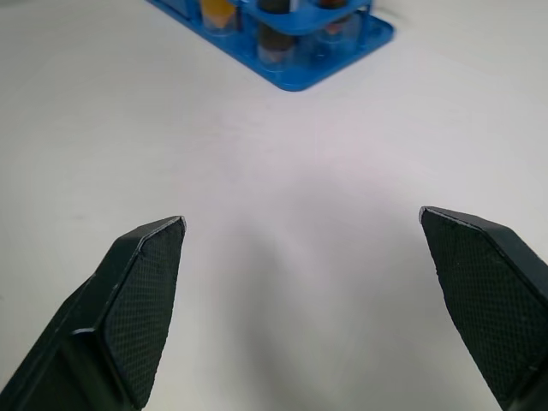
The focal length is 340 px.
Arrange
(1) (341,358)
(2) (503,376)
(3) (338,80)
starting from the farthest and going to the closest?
(3) (338,80) → (1) (341,358) → (2) (503,376)

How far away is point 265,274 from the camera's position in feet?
0.497

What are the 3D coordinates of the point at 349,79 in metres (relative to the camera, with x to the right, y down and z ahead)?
(0.061, -0.093, 0.249)

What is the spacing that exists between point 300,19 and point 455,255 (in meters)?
0.183

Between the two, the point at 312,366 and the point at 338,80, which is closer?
the point at 312,366

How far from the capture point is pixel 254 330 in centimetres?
13.6

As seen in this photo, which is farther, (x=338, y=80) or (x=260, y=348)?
(x=338, y=80)

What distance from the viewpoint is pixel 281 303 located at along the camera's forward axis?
0.471 feet

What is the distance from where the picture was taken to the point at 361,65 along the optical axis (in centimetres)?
26.0

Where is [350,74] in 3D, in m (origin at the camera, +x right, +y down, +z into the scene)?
(0.062, -0.097, 0.252)

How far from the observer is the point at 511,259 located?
6.5 centimetres

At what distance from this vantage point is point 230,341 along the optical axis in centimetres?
13.2

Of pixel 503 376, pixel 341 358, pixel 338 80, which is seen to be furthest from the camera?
pixel 338 80

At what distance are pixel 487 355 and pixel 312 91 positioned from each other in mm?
205

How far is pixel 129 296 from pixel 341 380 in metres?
0.091

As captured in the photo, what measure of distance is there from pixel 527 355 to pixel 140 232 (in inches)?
3.22

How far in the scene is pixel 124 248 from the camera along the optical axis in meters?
0.071

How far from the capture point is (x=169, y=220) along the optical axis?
0.094m

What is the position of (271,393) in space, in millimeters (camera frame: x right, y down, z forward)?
(1, 69, 123)

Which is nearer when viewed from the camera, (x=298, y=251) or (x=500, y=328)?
(x=500, y=328)

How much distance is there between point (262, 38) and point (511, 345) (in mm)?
225

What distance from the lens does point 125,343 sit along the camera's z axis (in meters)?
0.062

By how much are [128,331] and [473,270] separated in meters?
0.074
